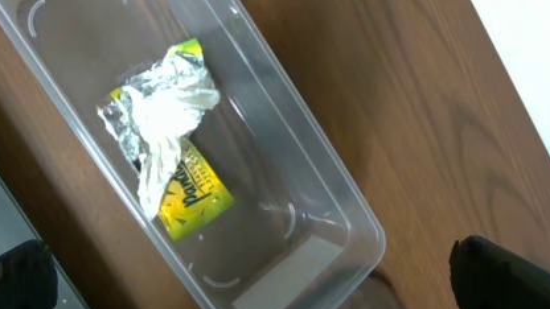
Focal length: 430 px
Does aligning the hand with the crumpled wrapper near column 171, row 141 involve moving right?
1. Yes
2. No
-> 2.
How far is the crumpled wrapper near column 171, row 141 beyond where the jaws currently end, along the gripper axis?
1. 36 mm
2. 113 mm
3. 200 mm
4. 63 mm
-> 3.
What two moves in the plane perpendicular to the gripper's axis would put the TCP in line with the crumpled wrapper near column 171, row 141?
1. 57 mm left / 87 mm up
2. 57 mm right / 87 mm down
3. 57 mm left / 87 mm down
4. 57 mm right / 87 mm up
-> 3.
